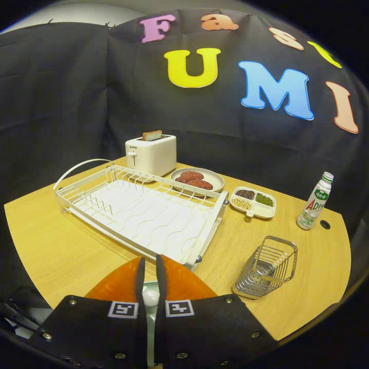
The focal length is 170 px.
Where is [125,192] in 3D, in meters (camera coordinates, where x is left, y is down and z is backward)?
(0.187, 0.027, -0.514)

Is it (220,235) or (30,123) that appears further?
(30,123)

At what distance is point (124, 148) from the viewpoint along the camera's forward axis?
1.020 metres

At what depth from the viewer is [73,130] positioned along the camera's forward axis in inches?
30.71

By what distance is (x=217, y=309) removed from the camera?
58 mm

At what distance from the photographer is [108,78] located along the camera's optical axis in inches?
31.44

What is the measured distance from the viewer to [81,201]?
0.432 metres

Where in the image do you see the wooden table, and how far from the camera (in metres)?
(61, 251), 0.266 metres

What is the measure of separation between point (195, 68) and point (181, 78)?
0.095 meters

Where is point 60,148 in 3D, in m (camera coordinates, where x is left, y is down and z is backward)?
(0.695, -0.253, -0.749)

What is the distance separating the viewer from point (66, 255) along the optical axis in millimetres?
259

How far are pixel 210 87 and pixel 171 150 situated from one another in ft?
1.327

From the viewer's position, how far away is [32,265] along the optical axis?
0.203 m

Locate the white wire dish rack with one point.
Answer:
(138, 215)

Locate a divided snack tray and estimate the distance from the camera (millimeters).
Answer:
(253, 201), 503 millimeters

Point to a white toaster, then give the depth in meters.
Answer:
(151, 153), 0.536 meters

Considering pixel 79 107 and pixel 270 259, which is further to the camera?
pixel 79 107

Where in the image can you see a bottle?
[315, 201]

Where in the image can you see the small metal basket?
[266, 266]

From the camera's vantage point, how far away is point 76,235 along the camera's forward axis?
32.0cm

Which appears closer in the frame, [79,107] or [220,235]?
[220,235]

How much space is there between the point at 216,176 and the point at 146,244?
432 mm

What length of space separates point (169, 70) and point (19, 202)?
97.4 centimetres
